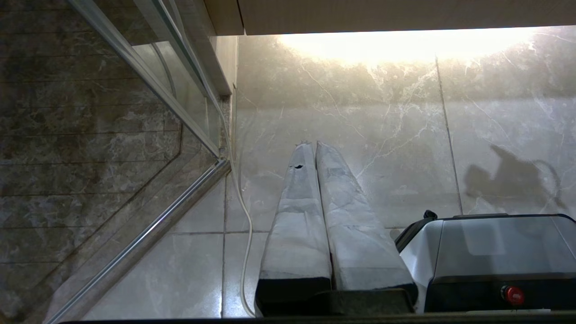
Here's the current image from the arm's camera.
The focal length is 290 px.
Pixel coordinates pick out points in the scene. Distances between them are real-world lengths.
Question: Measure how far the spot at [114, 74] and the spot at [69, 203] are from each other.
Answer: Best guess: 37.4 cm.

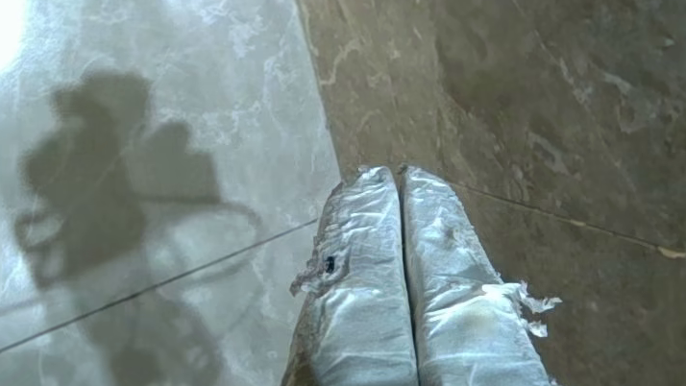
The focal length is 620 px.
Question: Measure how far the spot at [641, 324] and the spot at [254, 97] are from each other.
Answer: Best guess: 41.3 cm.

